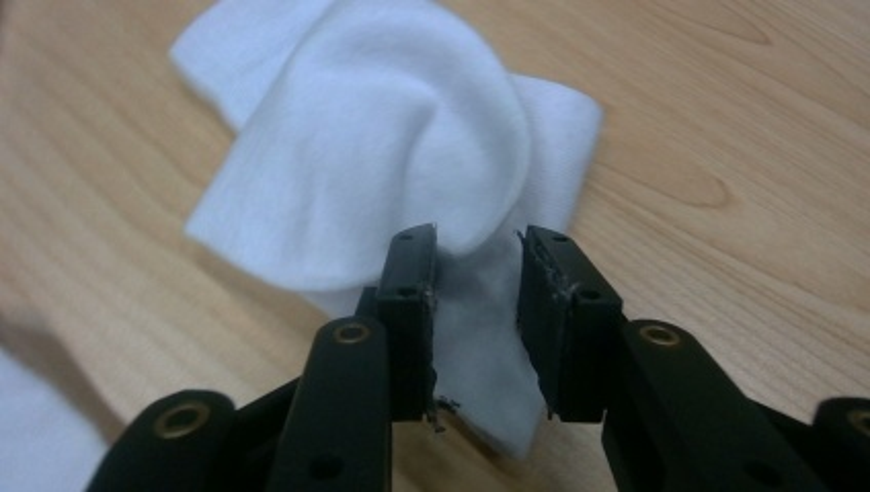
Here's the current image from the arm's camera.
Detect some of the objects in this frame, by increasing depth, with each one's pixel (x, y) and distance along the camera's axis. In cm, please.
white cloth: [46, 445]; 9.3 cm
white cloth: [358, 124]; 11.5 cm

